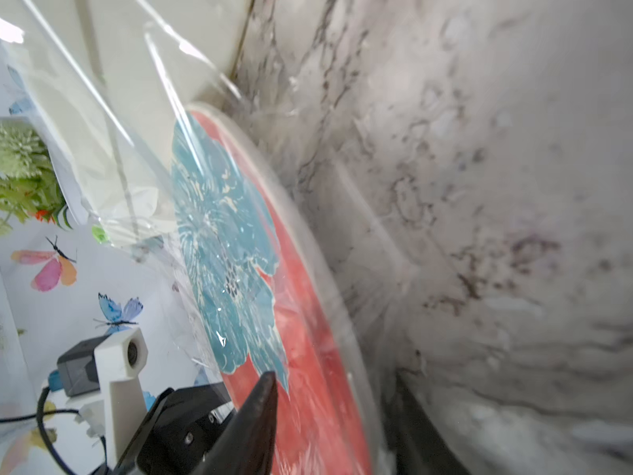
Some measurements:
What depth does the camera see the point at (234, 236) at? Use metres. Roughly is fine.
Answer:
0.12
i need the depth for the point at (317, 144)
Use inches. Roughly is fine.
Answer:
4
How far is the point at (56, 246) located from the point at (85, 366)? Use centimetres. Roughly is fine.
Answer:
63
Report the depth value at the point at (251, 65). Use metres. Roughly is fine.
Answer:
0.12
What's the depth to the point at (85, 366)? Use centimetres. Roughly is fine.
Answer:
18
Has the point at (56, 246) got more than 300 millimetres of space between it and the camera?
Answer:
Yep
